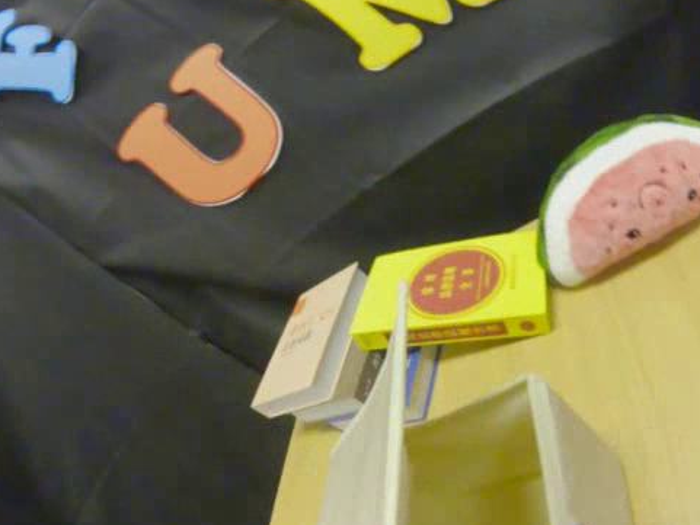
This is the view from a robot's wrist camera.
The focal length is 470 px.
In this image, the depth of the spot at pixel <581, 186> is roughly 50.2 centimeters.
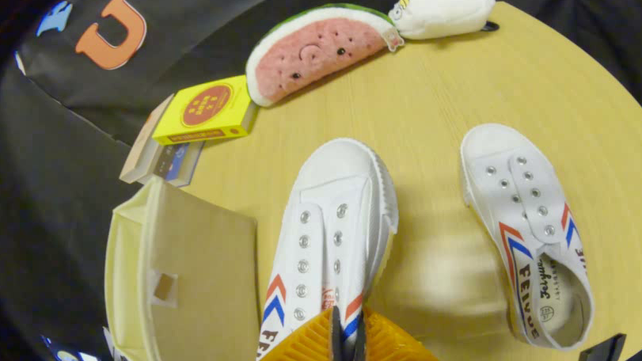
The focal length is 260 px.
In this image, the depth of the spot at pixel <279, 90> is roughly 46.4 centimeters.
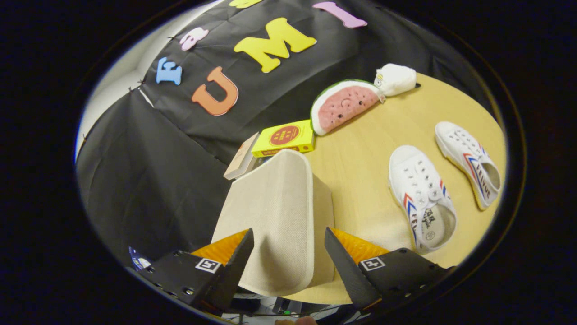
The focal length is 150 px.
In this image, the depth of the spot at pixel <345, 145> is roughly 44.3 centimeters.
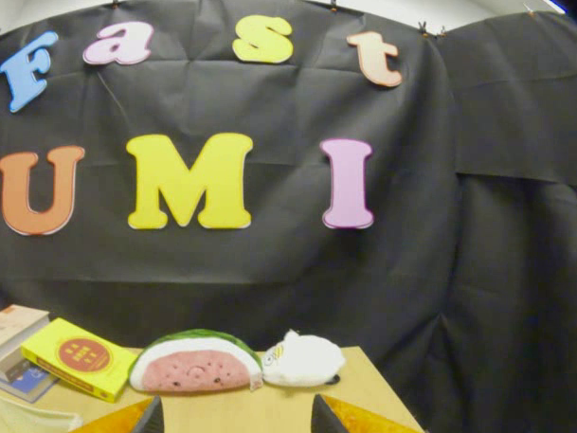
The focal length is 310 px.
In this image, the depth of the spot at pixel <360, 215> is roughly 94.2 centimeters.
